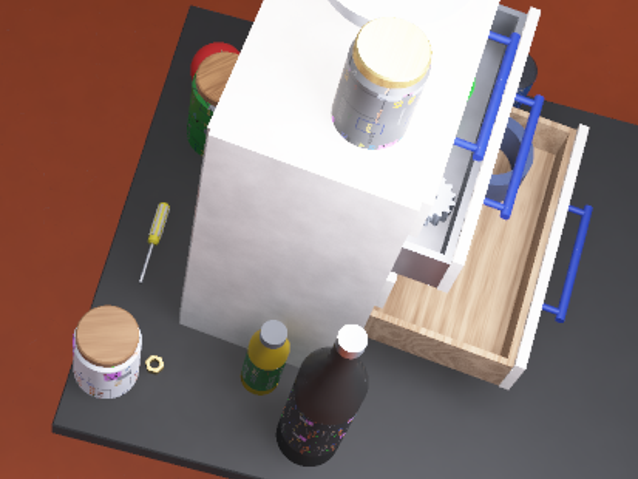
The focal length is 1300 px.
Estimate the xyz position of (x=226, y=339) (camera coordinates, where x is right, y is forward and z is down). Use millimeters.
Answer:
(-112, 1580, 121)

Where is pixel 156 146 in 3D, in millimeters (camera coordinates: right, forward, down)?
(-211, 1692, -122)

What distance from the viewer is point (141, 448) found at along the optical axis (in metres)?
1.509

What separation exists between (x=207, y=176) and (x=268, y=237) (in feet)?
0.340

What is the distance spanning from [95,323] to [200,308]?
0.446ft

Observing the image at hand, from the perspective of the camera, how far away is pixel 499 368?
1.466 metres

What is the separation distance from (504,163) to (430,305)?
22.8cm

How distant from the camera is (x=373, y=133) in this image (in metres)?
1.185

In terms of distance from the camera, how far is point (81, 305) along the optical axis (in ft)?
7.922

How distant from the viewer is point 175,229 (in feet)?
5.386

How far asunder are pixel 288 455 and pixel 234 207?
0.362 m

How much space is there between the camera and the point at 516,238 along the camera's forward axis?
62.74 inches

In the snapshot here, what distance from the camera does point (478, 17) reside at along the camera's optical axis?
1307 mm

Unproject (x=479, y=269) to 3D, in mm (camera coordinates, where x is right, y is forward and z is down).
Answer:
(193, 1566, 36)

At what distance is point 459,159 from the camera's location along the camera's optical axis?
1428mm

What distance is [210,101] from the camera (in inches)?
62.17
